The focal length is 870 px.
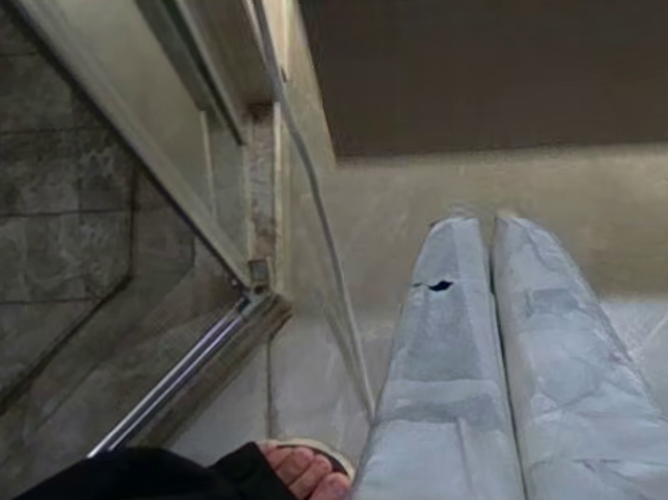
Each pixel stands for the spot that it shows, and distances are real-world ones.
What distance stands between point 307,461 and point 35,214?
296 mm

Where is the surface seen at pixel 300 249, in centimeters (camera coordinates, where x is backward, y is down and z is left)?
(-69.7, -0.1, 2.7)

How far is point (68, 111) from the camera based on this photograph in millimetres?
738

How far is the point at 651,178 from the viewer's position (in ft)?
2.297

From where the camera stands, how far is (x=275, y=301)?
2.162 ft

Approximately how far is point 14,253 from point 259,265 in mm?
198

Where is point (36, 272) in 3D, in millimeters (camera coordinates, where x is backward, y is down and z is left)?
(-695, 18, 230)

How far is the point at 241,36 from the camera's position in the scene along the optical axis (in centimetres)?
59.9

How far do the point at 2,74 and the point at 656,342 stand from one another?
1.893 feet

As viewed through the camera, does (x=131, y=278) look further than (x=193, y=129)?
Yes

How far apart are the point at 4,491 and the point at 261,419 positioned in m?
0.188

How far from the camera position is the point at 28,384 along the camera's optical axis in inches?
26.20

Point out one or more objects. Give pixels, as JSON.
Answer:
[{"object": "sandal", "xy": [332, 457]}]

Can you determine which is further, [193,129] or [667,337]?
[667,337]

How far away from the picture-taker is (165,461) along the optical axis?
574mm

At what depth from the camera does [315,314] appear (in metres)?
0.683

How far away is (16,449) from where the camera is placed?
0.652 metres

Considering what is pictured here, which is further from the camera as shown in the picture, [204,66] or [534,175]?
[534,175]
